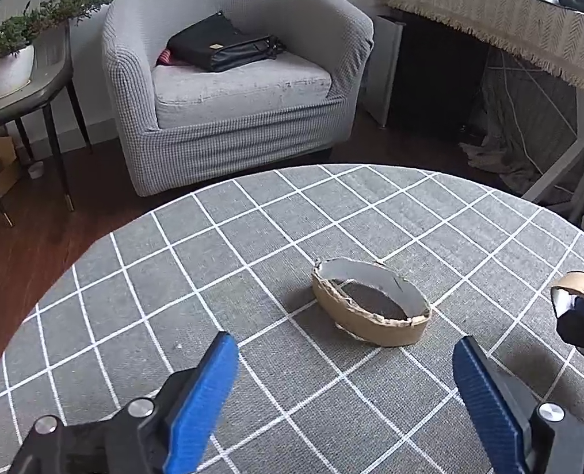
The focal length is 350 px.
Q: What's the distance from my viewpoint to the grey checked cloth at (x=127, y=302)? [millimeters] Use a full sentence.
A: In camera coordinates, the grey checked cloth at (x=127, y=302) has a depth of 179 millimeters.
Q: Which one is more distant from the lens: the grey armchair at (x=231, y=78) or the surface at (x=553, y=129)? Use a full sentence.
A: In this photo, of the grey armchair at (x=231, y=78) and the surface at (x=553, y=129), the more distant one is the surface at (x=553, y=129).
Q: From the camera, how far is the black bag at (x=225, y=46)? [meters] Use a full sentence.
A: Relative to the camera, the black bag at (x=225, y=46) sits at a depth of 0.914 meters.
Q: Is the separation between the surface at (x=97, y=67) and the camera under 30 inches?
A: No
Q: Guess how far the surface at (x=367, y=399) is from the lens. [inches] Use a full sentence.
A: The range from the camera to the surface at (x=367, y=399) is 5.6 inches.
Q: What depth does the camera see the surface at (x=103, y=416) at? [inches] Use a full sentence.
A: The distance from the camera to the surface at (x=103, y=416) is 5.2 inches.
